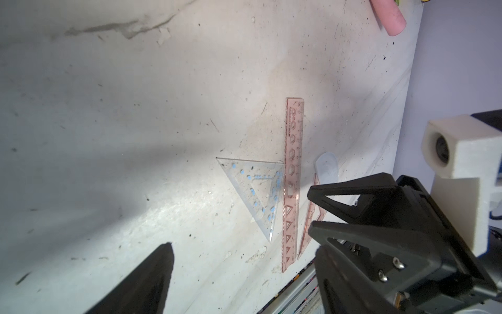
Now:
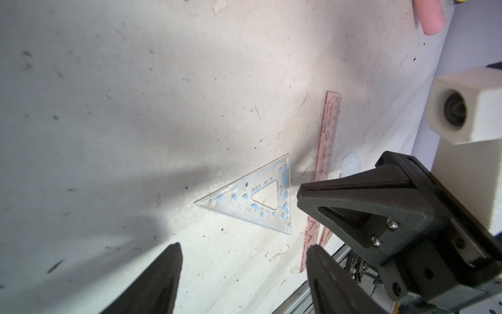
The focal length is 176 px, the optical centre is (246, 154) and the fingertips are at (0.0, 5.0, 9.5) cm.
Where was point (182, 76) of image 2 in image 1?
[133, 102]
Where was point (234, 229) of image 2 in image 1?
[203, 234]
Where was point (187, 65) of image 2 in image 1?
[136, 92]
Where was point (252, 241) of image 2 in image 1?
[224, 244]
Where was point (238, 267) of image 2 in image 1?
[212, 269]
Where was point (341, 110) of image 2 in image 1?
[306, 114]
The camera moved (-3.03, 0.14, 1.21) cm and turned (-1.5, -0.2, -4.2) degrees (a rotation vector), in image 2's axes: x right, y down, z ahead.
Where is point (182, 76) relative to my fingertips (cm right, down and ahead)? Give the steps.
Same point in image 1: (133, 102)
Lens distortion: small
Corrected for the turn = (133, 102) rotated by (1.5, 0.2, 4.2) degrees = (137, 89)
Shift in x = 137 − 182 = -45 px
Pixels from centre = 137 − 246 = -109 px
Depth = (focal length × move right − pixels from centre × move ahead) ÷ shift = (176 × (-3.03) − (-109) × 1.21) ÷ (-45) = (-533.28 − (-131.89)) ÷ (-45) = -401.39 ÷ (-45) = 8.9 cm
Right of the camera ≈ -3.2 cm
Down from the camera ≈ -3.7 cm
From the fingertips = (right, down, depth) − fingertips = (-3.2, -3.7, 8.9) − (0.0, 5.0, 9.5) = (-3.2, -8.7, -0.6) cm
Between the fingers? no
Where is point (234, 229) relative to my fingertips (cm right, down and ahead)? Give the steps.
Same point in image 1: (203, 234)
Lens distortion: small
Corrected for the turn = (203, 234) rotated by (1.5, 0.2, 4.2) degrees = (199, 225)
Shift in x = 199 − 234 = -35 px
Pixels from centre = 199 − 246 = -47 px
Depth = (focal length × move right − pixels from centre × move ahead) ÷ shift = (176 × (-3.03) − (-47) × 1.21) ÷ (-35) = (-533.28 − (-56.87)) ÷ (-35) = -476.41 ÷ (-35) = 13.6 cm
Right of the camera ≈ -1.0 cm
Down from the camera ≈ 5.4 cm
From the fingertips = (right, down, depth) − fingertips = (-1.0, 5.4, 13.6) − (0.0, 5.0, 9.5) = (-1.0, 0.4, 4.1) cm
Between the fingers? no
